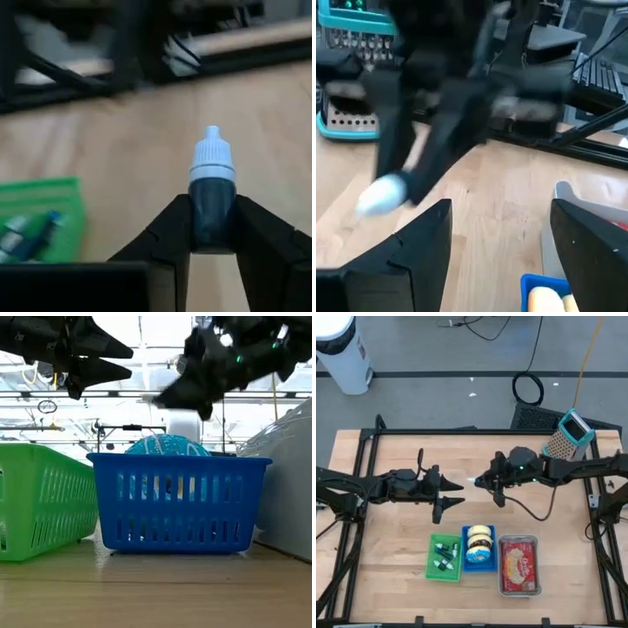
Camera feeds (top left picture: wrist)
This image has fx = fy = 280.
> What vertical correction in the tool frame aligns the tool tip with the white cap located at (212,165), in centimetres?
1.7 cm up relative to the gripper axis.
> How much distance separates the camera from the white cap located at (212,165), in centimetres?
I'd estimate 10.2 cm.
